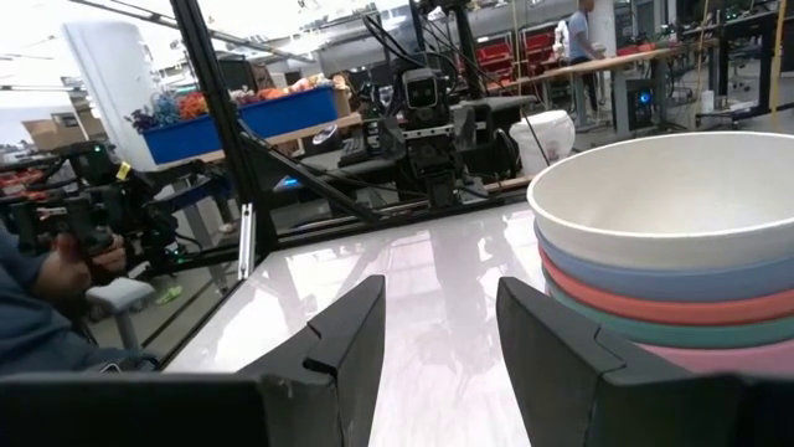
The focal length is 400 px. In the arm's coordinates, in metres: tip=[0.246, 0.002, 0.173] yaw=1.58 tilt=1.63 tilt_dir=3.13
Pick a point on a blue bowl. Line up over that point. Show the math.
Blue bowl: pixel (737, 283)
Spot straight below the gripper: below the image
Error right in the image ≈ 0.129 m
Error up in the image ≈ 0.058 m
Image right, in the arm's axes = (cos(yaw), sin(yaw)) = (cos(1.58), sin(1.58)) = (-0.009, 1.000)
Image up, in the arm's axes = (-sin(yaw), cos(yaw)) = (-1.000, -0.009)
Move = error right * image right + error up * image up = 0.129 * (-0.009, 1.000) + 0.058 * (-1.000, -0.009) = (-0.059, 0.128) m
New position = tip + move = (0.246, 0.002) + (-0.059, 0.128) = (0.187, 0.130) m
Length of the move = sqrt((-0.059)^2 + 0.128^2) = 0.141 m
Lined up before the move (within 0.02 m)? 0.141 >= 0.02, so no
